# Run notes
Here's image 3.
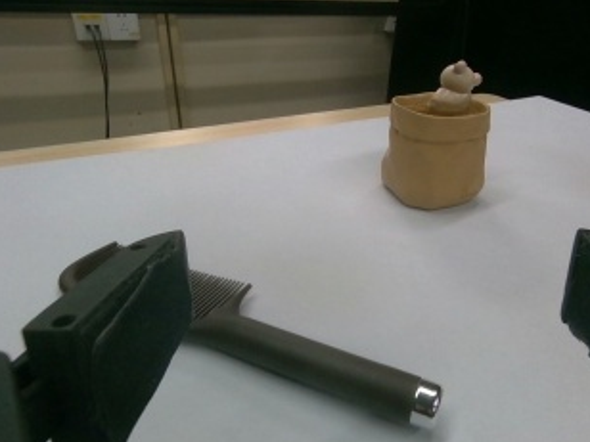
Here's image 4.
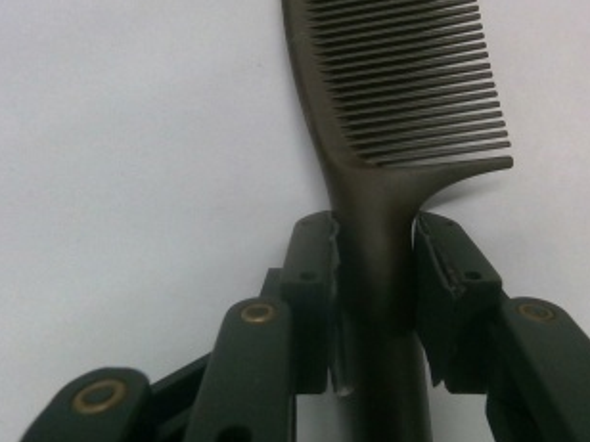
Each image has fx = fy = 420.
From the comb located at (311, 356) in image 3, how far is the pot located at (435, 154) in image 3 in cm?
around 18.7 cm
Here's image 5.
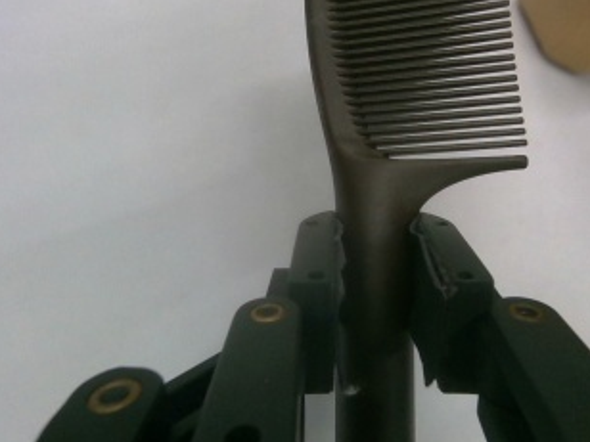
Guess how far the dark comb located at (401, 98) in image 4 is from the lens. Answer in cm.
around 9.4 cm
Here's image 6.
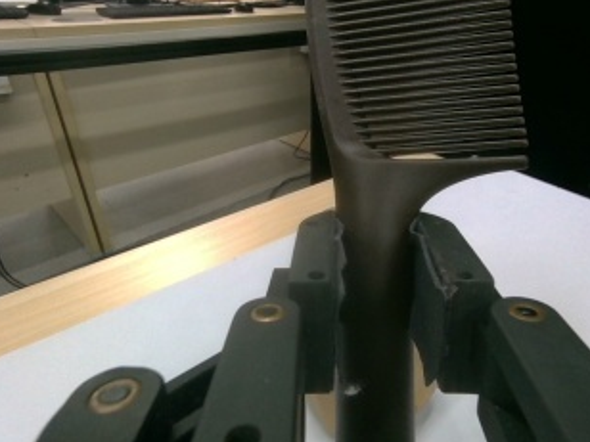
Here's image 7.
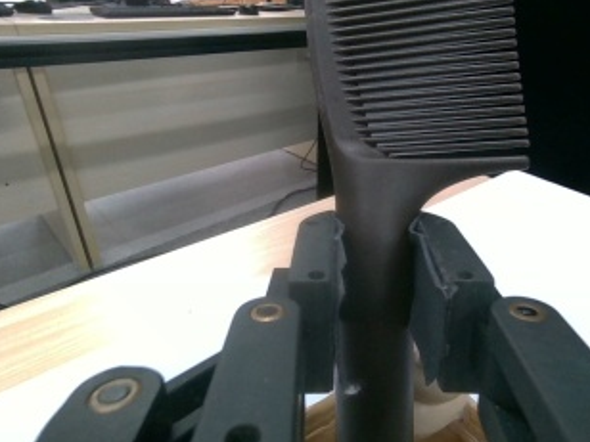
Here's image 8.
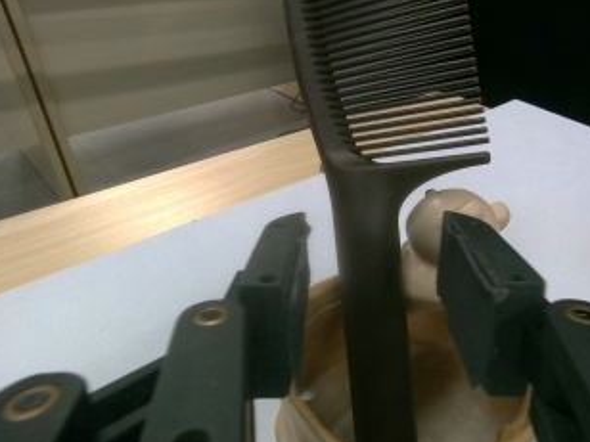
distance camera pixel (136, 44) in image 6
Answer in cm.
around 94.7 cm
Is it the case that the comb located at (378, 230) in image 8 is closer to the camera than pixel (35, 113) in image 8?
yep
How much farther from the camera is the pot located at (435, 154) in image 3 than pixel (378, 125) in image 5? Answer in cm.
21.6 cm
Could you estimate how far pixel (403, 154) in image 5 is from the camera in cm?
around 8.4 cm
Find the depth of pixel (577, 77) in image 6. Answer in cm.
around 75.6 cm
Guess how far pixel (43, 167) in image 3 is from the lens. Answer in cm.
around 37.0 cm
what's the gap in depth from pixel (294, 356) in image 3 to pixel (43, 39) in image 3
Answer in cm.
around 104.5 cm
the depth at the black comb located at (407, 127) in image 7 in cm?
around 8.7 cm
